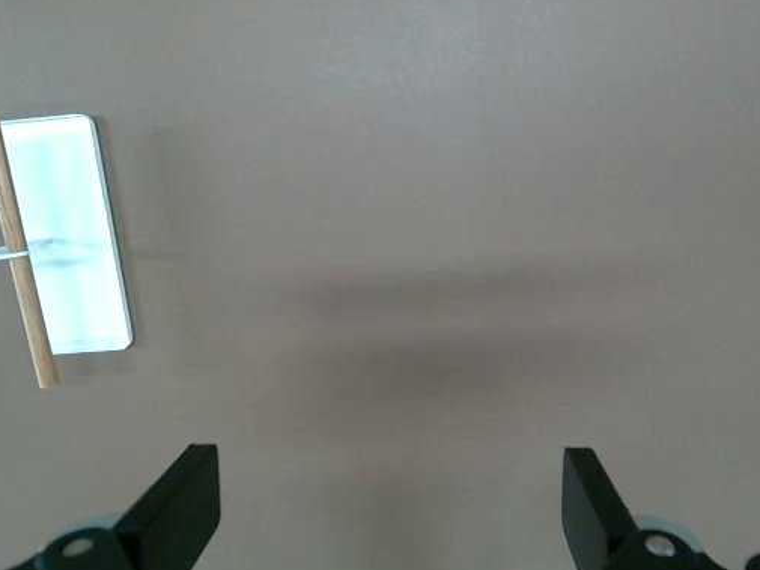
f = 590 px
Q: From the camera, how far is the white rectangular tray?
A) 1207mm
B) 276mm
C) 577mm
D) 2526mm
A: C
